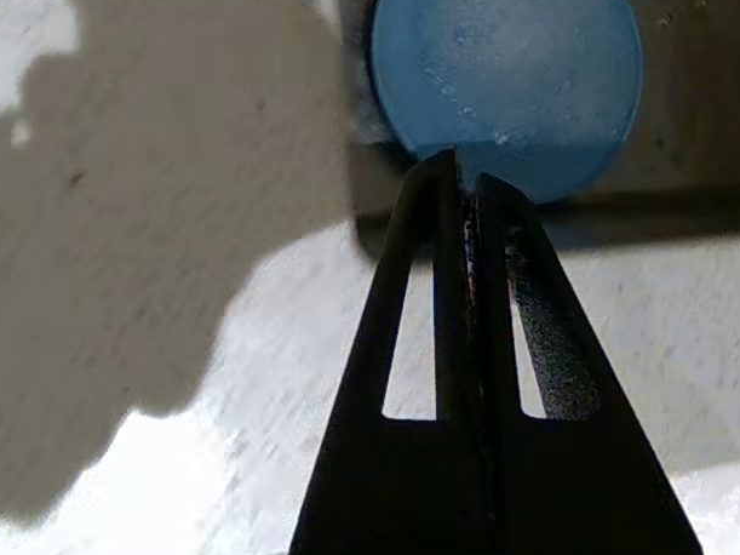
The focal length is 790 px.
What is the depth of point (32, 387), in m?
0.256
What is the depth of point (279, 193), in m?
0.284
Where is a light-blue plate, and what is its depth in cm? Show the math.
Pixel: (506, 53)
Endpoints: (371, 10), (641, 90)
Apparent size = sqrt((641 - 371)**2 + (90 - 10)**2) = 282 px
Real size ~ 20.0 cm
Depth = focal length * real size / apparent size = 790 * 20.0 / 282 = 56.0 cm
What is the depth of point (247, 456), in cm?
27.9
